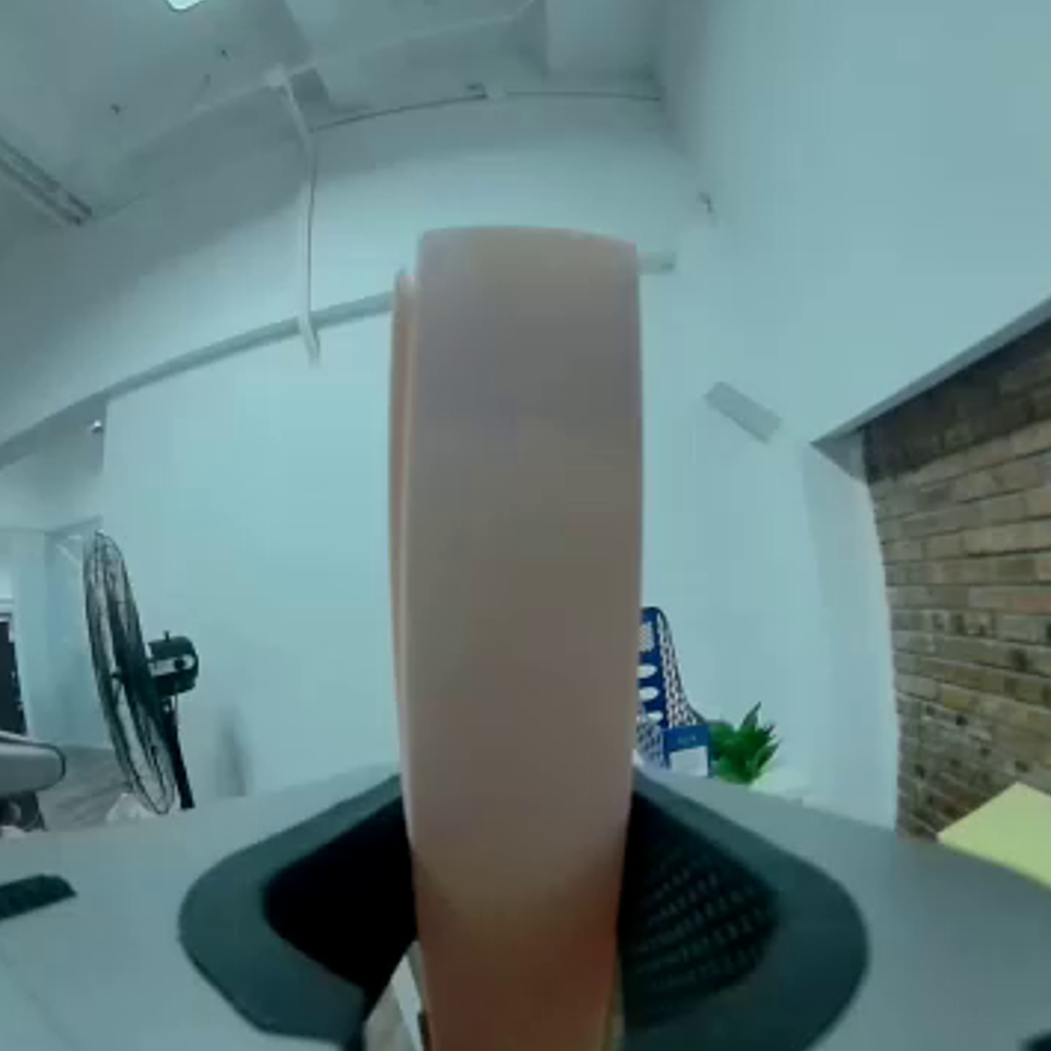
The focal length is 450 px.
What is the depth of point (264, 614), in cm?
127.9
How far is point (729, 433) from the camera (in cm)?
122.7
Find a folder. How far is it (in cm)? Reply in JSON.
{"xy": [519, 691], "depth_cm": 7.2}
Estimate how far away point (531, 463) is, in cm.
7.1
